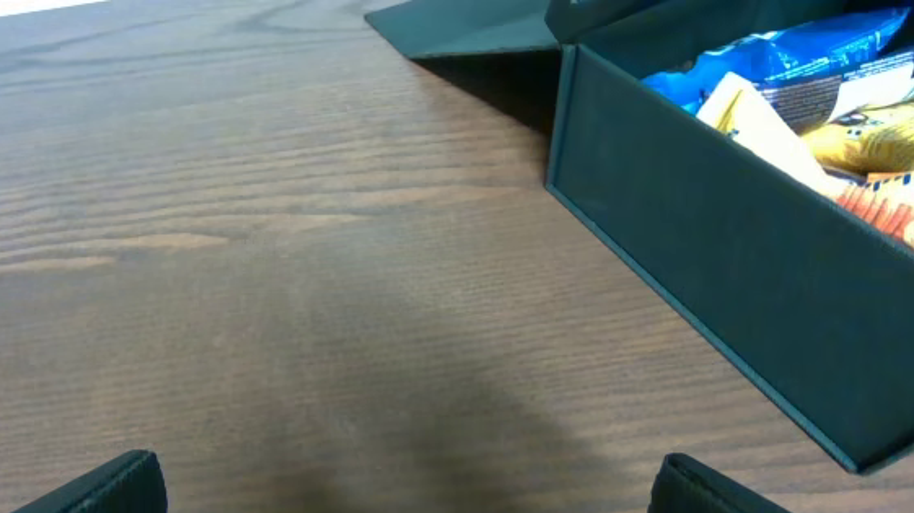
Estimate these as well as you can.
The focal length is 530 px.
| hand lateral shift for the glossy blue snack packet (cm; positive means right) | 21 |
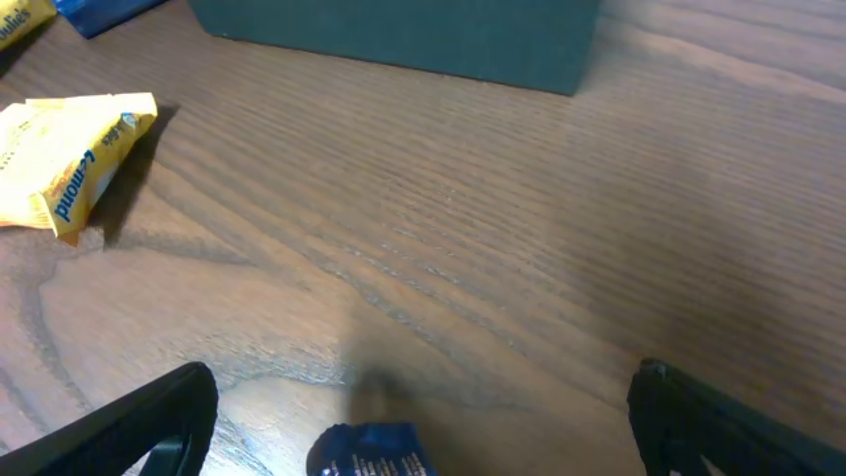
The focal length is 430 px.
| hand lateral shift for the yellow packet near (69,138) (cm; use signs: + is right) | -14 |
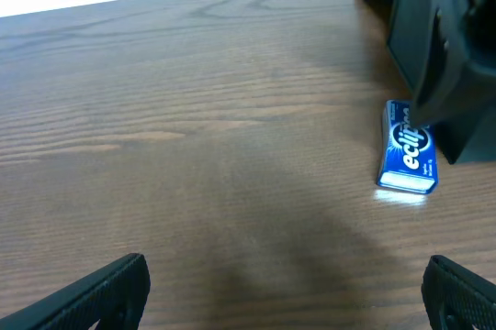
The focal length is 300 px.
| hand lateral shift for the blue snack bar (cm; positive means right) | 9 |
